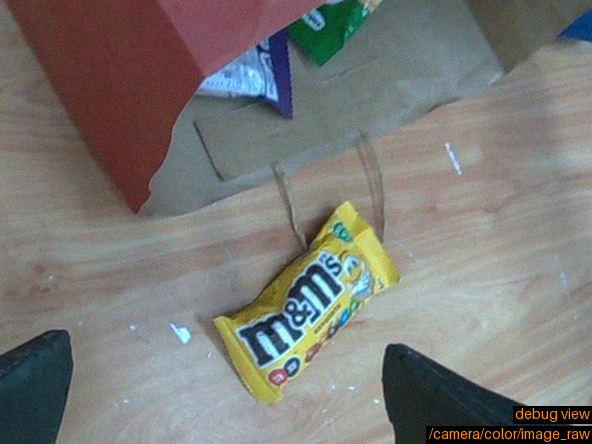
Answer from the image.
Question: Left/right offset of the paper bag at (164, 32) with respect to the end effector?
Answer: 2.0 cm left

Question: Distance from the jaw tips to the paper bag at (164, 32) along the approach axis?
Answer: 8.1 cm

